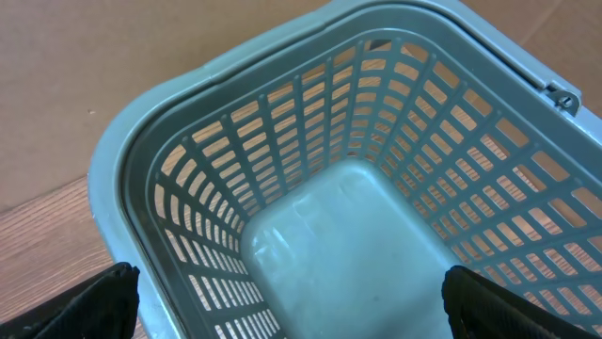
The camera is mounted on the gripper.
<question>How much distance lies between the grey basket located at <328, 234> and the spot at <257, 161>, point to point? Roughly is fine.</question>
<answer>Best guess: 17 cm.</answer>
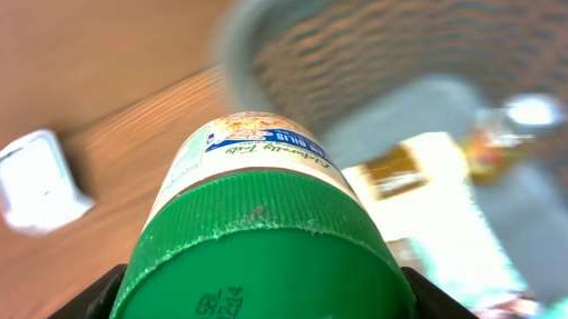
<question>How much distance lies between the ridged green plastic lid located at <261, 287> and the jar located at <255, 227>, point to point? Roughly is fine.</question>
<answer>Best guess: 1 cm.</answer>
